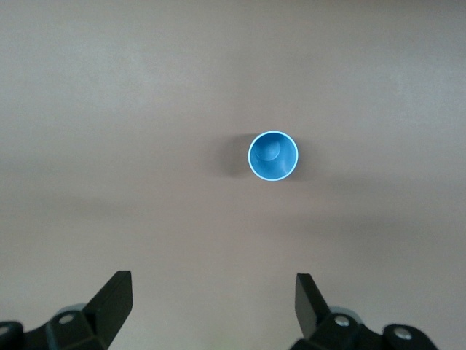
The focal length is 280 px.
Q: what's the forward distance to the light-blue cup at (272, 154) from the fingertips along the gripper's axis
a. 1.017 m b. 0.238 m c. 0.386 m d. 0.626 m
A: c. 0.386 m
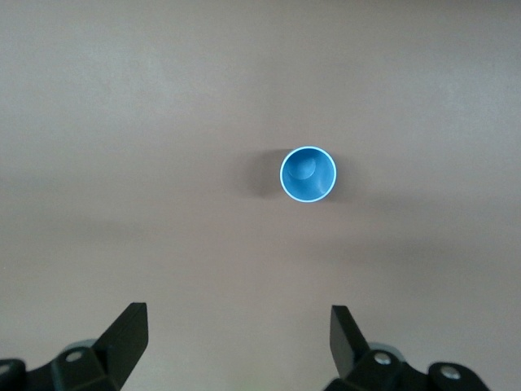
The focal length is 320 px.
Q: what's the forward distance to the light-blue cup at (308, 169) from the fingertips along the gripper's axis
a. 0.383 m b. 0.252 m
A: a. 0.383 m
